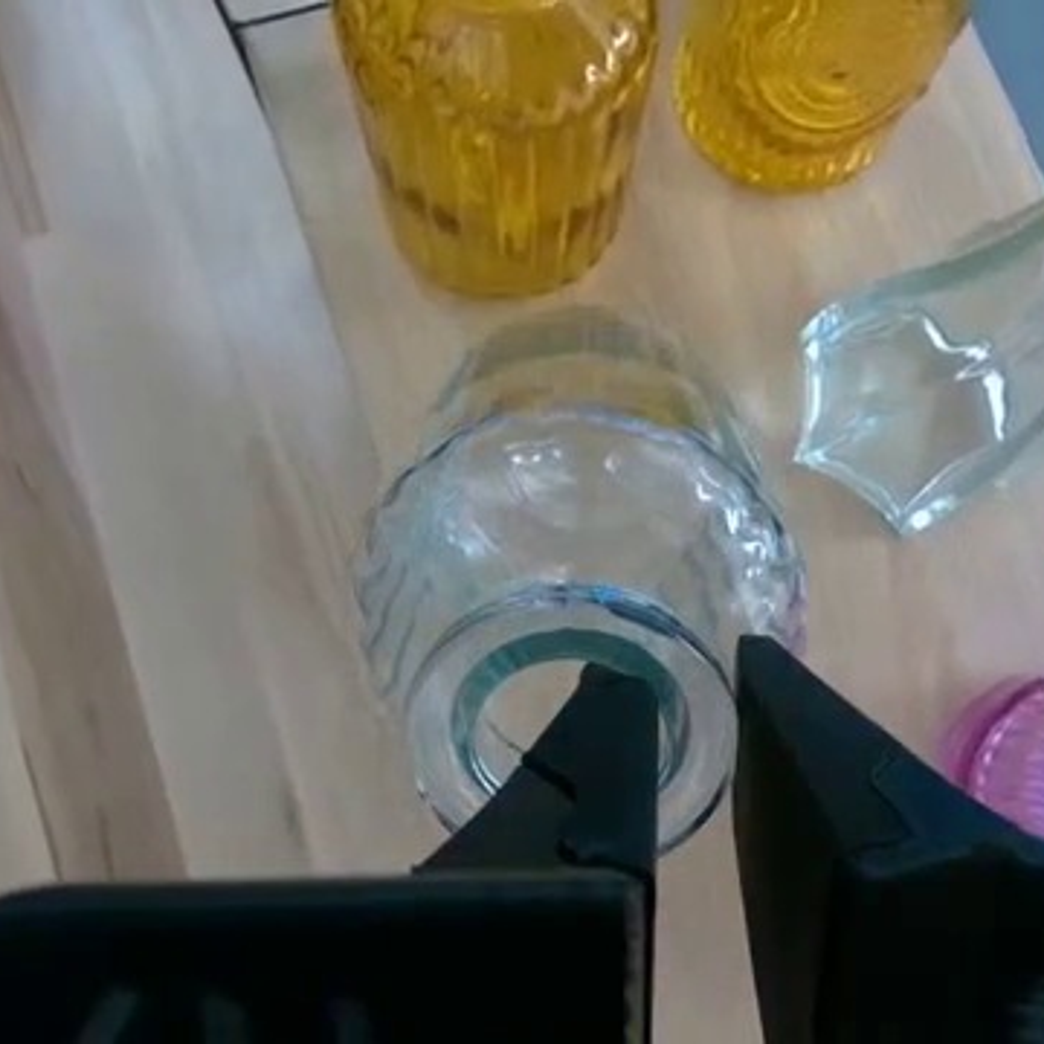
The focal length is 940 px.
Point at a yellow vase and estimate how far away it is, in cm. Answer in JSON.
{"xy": [503, 82], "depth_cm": 16.0}
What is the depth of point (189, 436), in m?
0.370
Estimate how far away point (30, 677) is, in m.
0.346
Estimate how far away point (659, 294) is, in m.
0.242
